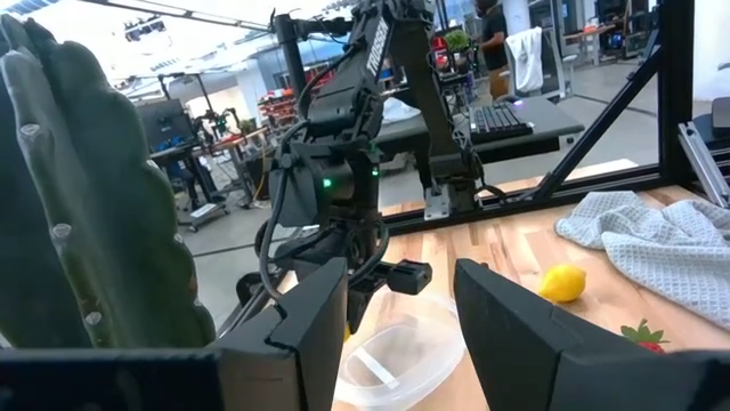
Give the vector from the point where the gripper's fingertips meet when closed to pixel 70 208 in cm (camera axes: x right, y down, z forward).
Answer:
(-12.0, -1.9, 2.5)

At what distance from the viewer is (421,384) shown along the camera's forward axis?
0.384m

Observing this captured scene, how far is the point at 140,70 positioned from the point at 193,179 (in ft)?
4.989

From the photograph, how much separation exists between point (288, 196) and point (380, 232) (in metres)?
0.126

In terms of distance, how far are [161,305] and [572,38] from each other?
16.710 feet

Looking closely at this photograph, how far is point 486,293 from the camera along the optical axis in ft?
0.269

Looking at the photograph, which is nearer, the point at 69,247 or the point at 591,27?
the point at 69,247

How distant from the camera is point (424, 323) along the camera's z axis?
486 millimetres

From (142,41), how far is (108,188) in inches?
208.08

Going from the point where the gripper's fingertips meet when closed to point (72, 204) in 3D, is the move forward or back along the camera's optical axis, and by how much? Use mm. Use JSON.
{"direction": "forward", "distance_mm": 27}

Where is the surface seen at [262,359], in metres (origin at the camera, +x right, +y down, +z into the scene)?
(-0.013, 0.018, 0.045)

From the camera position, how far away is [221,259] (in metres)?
3.072

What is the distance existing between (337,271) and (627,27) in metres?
5.345

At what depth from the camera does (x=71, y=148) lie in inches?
5.71

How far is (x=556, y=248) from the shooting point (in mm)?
605

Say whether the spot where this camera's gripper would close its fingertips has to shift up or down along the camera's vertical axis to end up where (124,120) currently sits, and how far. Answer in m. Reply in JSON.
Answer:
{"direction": "up", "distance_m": 0.056}

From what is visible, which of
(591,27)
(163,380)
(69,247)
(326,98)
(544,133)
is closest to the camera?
(163,380)

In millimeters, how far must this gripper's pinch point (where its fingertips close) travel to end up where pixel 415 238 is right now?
668

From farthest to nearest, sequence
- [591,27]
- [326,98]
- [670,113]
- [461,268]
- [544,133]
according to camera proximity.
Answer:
[591,27] → [544,133] → [670,113] → [326,98] → [461,268]

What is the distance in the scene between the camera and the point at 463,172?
72.3 centimetres

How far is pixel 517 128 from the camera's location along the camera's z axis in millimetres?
1093

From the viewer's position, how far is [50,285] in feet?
0.478

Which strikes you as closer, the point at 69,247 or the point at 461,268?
the point at 461,268

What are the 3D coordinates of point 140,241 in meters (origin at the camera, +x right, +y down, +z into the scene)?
(-0.101, 0.014, 0.163)

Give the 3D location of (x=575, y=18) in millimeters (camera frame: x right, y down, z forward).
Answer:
(2330, -2138, 4099)

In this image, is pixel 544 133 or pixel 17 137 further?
pixel 544 133

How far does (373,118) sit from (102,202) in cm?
28.1
